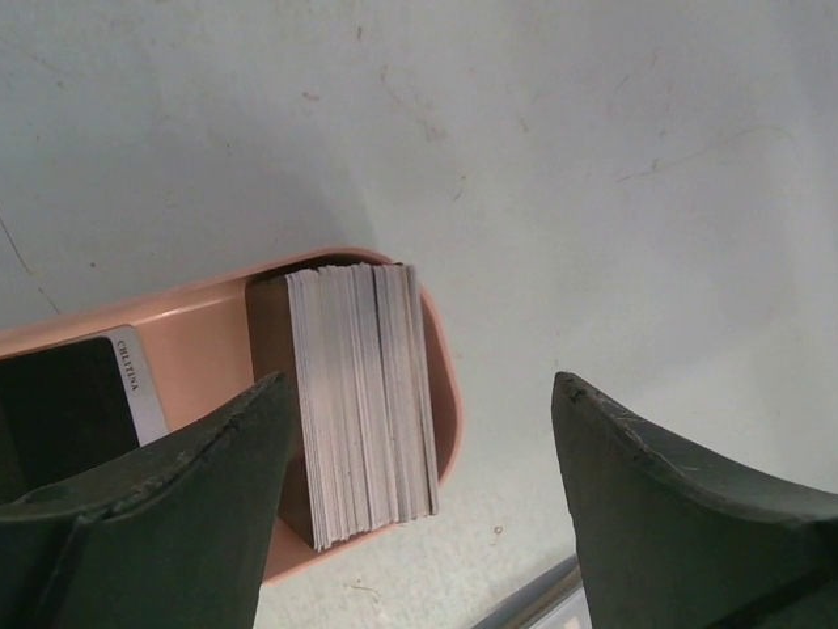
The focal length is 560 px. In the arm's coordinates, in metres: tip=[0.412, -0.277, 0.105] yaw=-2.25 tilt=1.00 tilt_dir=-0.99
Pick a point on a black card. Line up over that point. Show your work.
Black card: pixel (13, 419)
Where the gripper would land: (380, 377)
Error right in the image: about -0.107 m
Error up in the image: about -0.014 m
Image right, in the arm's axes = (cos(yaw), sin(yaw)) = (cos(-2.25), sin(-2.25)) = (-0.628, -0.778)
Image up, in the arm's axes = (-sin(yaw), cos(yaw)) = (0.778, -0.628)
Move = error right * image right + error up * image up = -0.107 * (-0.628, -0.778) + (-0.014) * (0.778, -0.628) = (0.056, 0.092) m
Target = tip + move = (0.412, -0.277) + (0.056, 0.092) = (0.468, -0.185) m
Length of the move = sqrt(0.056^2 + 0.092^2) = 0.108 m
Lined up already (within 0.02 m)? 0.108 >= 0.02, so no
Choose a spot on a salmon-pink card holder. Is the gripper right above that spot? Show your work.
Salmon-pink card holder: pixel (197, 341)
Where the gripper would land: (380, 377)
Error right in the image: about -0.051 m
Error up in the image: about 0.011 m
Image right, in the arm's axes = (cos(yaw), sin(yaw)) = (cos(-2.25), sin(-2.25)) = (-0.628, -0.778)
Image up, in the arm's axes = (-sin(yaw), cos(yaw)) = (0.778, -0.628)
Move = error right * image right + error up * image up = -0.051 * (-0.628, -0.778) + 0.011 * (0.778, -0.628) = (0.041, 0.033) m
Target = tip + move = (0.412, -0.277) + (0.041, 0.033) = (0.453, -0.244) m
Length of the move = sqrt(0.041^2 + 0.033^2) = 0.053 m
Lined up (within 0.02 m)? 0.053 >= 0.02, so no
